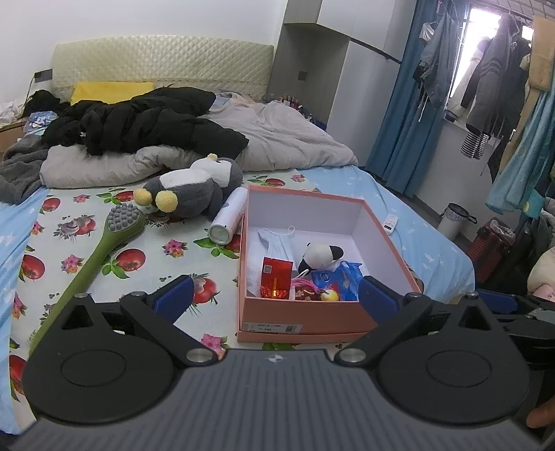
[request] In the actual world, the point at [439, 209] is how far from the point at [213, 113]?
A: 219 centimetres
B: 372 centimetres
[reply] A: 219 centimetres
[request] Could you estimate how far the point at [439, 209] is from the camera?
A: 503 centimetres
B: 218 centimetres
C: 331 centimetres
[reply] B: 218 centimetres
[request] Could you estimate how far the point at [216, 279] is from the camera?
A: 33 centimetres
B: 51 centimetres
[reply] B: 51 centimetres
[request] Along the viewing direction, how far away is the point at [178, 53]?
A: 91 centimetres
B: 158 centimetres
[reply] B: 158 centimetres
